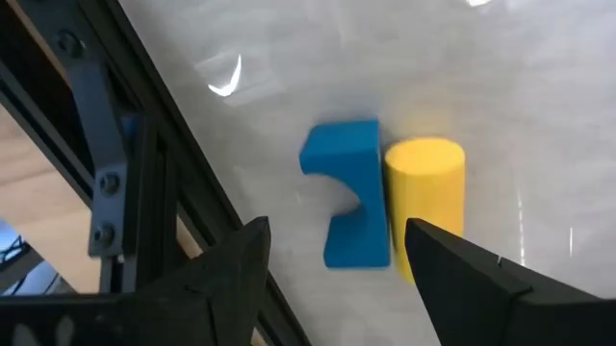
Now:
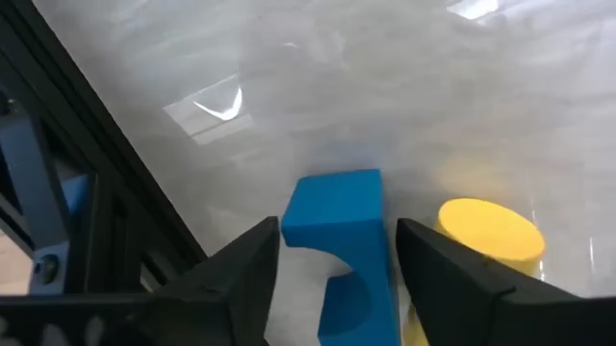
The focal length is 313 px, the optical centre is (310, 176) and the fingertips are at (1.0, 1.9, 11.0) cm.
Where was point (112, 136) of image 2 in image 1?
[157, 86]
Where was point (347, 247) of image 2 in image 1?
[352, 172]
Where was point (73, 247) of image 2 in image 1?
[130, 166]
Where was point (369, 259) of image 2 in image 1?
[365, 185]
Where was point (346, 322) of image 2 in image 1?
[346, 250]
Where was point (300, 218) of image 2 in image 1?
[315, 151]
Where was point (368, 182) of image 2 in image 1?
[367, 128]
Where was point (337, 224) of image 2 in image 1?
[343, 154]
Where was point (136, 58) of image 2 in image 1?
[177, 17]
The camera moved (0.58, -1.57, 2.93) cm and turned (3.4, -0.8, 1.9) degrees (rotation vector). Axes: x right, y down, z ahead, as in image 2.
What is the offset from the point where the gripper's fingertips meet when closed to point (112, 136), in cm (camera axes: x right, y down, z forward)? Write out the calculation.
Match in image 1: (157, 86)
Lens distortion: small
With the camera's turn undone = (157, 86) rotated by (-3.4, 0.8, -1.9) degrees = (162, 111)
Shift in x = 162 - 112 = 50 px
Pixels from centre = 162 - 310 = -148 px
Depth = (focal length * move right - pixels from centre * move ahead) / shift = (313 * 0.58 - (-148) * 2.93) / 50 = (181.54 - (-433.64)) / 50 = 615.18 / 50 = 12.3 cm
Right of the camera = (x - centre x) * depth / focal length = (112 - 310) * 12.3 / 313 = -7.8 cm
Down from the camera = (y - centre y) * depth / focal length = (136 - 176) * 12.3 / 313 = -1.6 cm
From the fingertips = (right, down, depth) - fingertips = (-7.8, -1.6, 12.3) - (1.0, 1.9, 11.0) = (-8.8, -3.5, 1.3) cm
Between the fingers? no
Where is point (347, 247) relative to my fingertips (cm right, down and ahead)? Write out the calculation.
Match in image 1: (352, 172)
Lens distortion: small
With the camera's turn undone = (352, 172) rotated by (-3.4, 0.8, -1.9) degrees = (357, 189)
Shift in y = 189 - 247 = -58 px
Pixels from centre = 189 - 176 = 13 px
Depth = (focal length * move down - pixels from centre * move ahead) / shift = (313 * (-1.57) - 13 * 2.93) / (-58) = (-491.41 - 38.09) / (-58) = -529.5 / (-58) = 9.1 cm
Right of the camera = (x - centre x) * depth / focal length = (347 - 310) * 9.1 / 313 = 1.1 cm
Down from the camera = (y - centre y) * depth / focal length = (247 - 176) * 9.1 / 313 = 2.1 cm
From the fingertips = (right, down, depth) - fingertips = (1.1, 2.1, 9.1) - (1.0, 1.9, 11.0) = (0.1, 0.2, -1.9) cm
Between the fingers? yes
